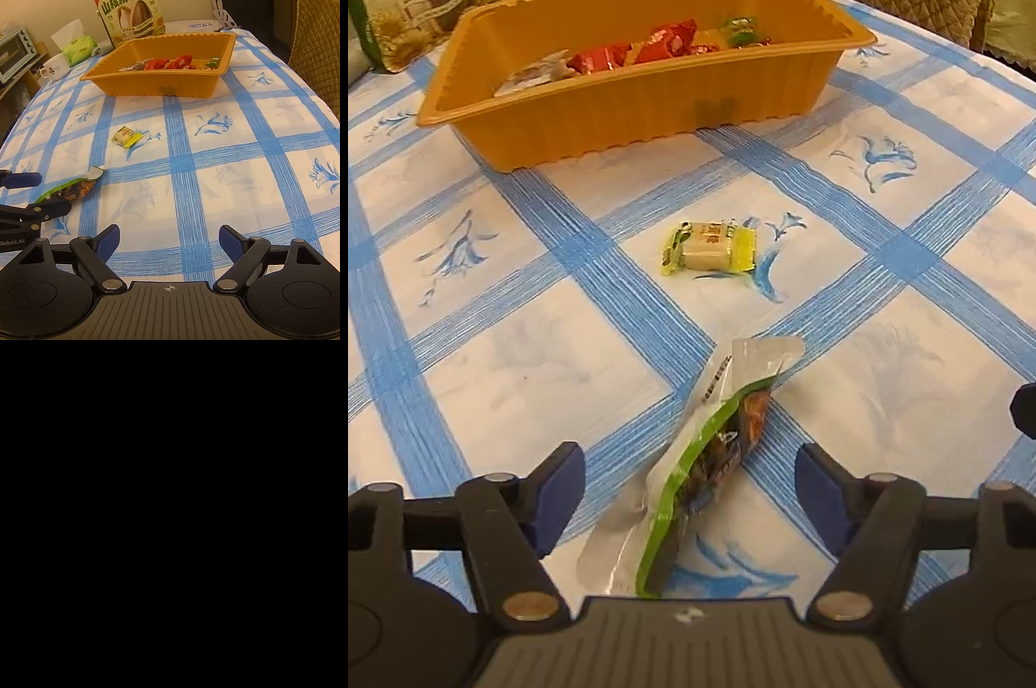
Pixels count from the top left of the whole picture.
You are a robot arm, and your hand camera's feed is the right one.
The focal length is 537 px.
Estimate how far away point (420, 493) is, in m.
0.199
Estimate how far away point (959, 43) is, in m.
0.722
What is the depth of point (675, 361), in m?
0.227
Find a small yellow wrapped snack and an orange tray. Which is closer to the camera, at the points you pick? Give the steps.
Small yellow wrapped snack: pixel (712, 246), depth ≈ 25.0 cm
Orange tray: pixel (630, 106), depth ≈ 29.3 cm
Compare the depths: 25.0 < 29.3
Closer: small yellow wrapped snack
